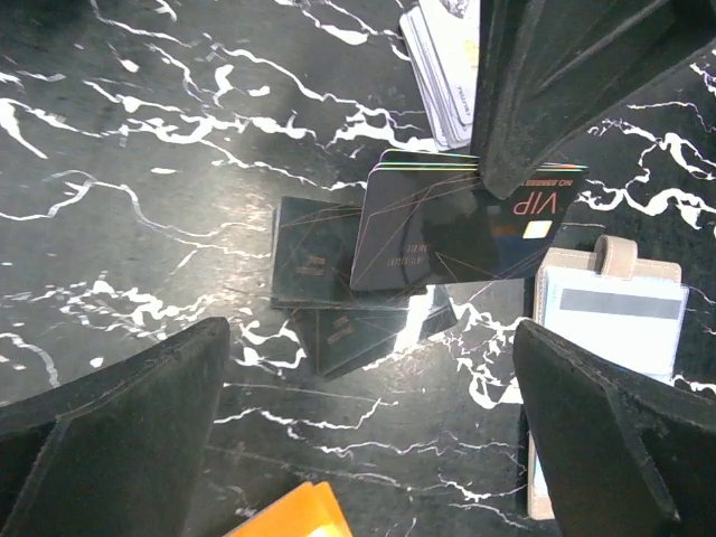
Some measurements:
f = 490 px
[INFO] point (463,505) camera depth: 0.27 m
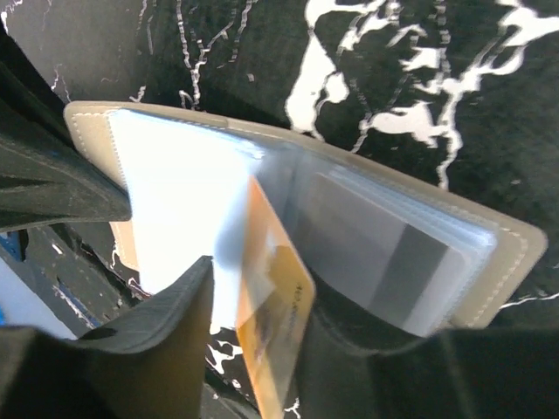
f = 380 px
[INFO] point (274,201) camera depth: 0.13 m
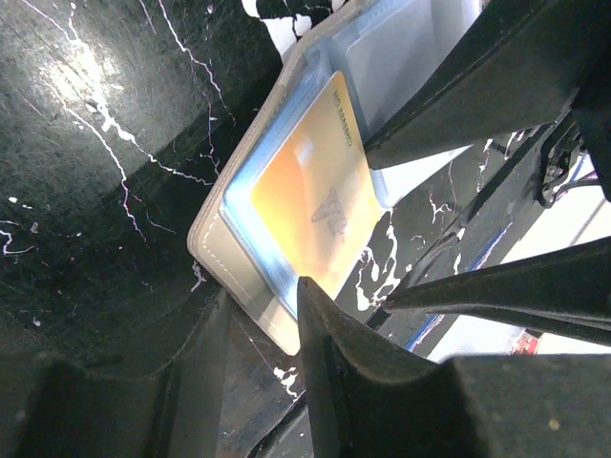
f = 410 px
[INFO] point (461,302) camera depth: 0.12 m
